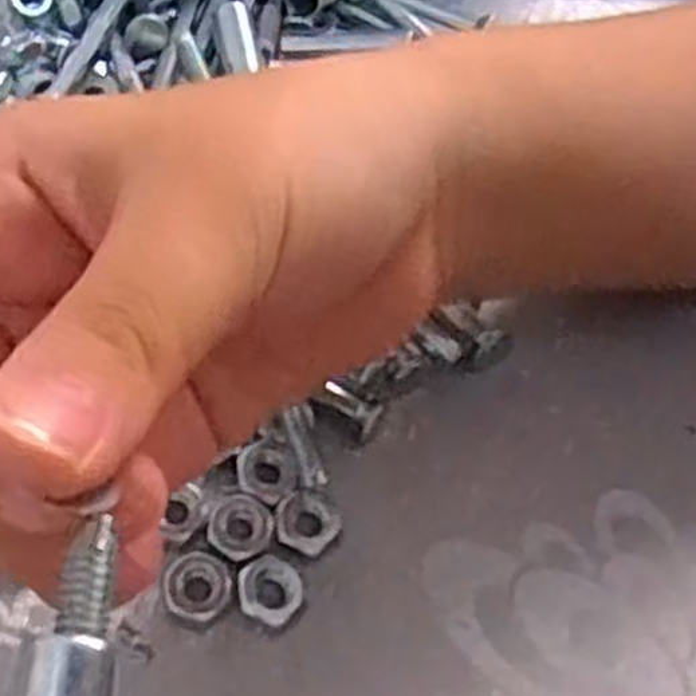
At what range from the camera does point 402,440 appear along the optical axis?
0.852 ft

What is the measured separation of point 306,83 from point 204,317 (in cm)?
5.6

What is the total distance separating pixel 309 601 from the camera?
0.769 ft

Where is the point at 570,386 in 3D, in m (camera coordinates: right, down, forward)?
(0.052, 0.008, 0.273)

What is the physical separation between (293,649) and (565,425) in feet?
0.275

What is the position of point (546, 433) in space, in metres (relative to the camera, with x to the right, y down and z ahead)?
(0.045, 0.018, 0.266)

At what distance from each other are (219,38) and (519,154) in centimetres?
11.5

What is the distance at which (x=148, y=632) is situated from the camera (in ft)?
0.746

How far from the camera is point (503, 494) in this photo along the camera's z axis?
257 mm

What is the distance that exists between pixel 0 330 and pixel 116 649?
0.271 feet

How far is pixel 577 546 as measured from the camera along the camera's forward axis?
25.4cm

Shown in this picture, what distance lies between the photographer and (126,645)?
0.225 m

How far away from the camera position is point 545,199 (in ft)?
0.723

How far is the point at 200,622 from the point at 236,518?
22 millimetres

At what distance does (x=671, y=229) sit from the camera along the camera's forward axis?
243mm

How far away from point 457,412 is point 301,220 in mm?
116

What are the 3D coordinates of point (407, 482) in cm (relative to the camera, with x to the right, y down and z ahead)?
(1.2, 2.8, 25.4)

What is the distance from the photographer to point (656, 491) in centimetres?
26.4
